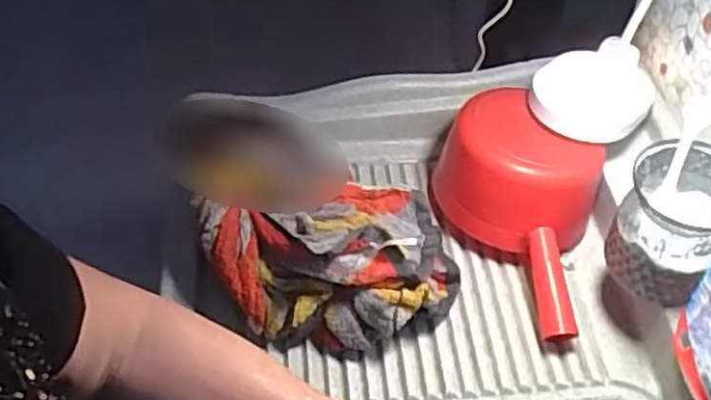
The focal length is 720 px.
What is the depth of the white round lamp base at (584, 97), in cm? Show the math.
Edge pixels: (528, 92), (656, 92)
True size ≈ 14.3 cm
Size in the image = 656 - 528 = 128 px
Distance = focal length × true size / size in the image = 720 × 14.3 / 128 = 80.4 cm
